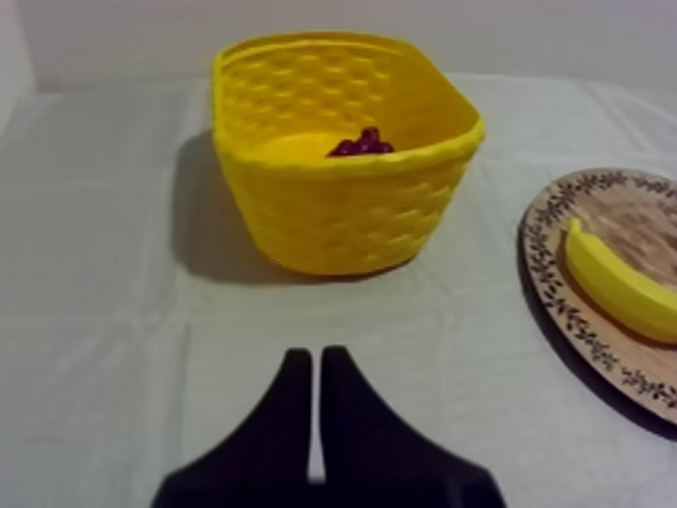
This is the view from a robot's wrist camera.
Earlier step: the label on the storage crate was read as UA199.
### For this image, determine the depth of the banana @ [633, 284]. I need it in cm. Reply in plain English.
Around 35.0 centimeters.

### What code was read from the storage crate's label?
UA199

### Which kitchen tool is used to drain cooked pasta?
A colander

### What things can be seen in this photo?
A yellow basket with something dark purple in it, a banana on a round patterned plate, and black gripper jaws over a pale cloth.

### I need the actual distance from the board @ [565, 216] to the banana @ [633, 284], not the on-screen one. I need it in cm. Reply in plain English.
Roughly 11.8 centimeters in a straight line.

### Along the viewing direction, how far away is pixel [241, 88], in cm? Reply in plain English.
47.6 centimeters from the camera.

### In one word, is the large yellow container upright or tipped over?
Upright

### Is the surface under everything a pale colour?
Yes, it is pale.

